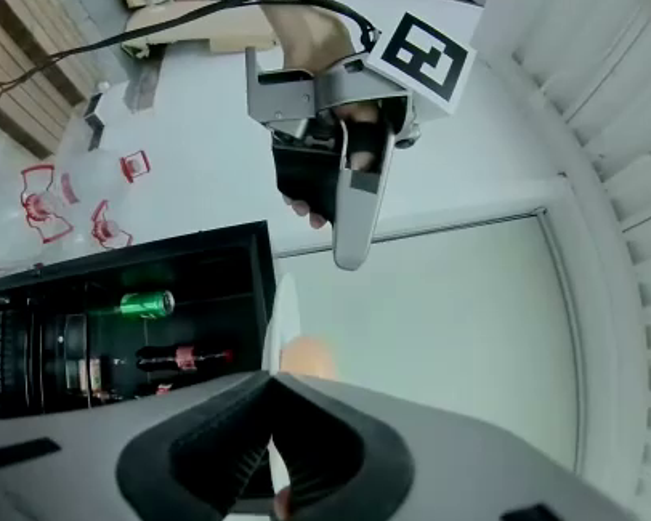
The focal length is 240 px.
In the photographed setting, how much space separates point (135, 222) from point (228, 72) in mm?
1057

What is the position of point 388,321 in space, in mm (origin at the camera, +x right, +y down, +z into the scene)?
(268, 253, 1019)

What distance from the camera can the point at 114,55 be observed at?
2.747 feet

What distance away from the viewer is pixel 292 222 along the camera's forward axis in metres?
0.93

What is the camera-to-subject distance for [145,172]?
0.87 metres

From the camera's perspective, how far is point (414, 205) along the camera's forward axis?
0.95 metres

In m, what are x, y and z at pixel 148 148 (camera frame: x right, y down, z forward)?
(-0.904, -0.597, 0.976)

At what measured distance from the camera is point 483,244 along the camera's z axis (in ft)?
3.78

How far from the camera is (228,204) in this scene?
3.055ft

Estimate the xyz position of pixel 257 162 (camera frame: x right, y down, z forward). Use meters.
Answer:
(-0.291, -0.437, 0.995)

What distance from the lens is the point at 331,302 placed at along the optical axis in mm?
1010

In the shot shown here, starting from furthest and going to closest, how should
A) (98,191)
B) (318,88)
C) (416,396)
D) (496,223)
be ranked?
(496,223), (416,396), (98,191), (318,88)

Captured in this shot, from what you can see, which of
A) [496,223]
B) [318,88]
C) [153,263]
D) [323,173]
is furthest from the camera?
[496,223]

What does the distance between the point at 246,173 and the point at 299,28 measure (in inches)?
35.92

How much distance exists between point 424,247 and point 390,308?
321 mm

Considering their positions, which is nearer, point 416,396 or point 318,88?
point 318,88

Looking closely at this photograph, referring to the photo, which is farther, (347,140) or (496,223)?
(496,223)

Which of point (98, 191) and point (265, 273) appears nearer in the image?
point (265, 273)

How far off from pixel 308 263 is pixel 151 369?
71.2 centimetres

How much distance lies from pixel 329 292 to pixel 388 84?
918 millimetres

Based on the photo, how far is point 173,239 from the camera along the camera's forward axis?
33.9 cm

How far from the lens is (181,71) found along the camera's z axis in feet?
3.77

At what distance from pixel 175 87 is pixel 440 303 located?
6.195 ft
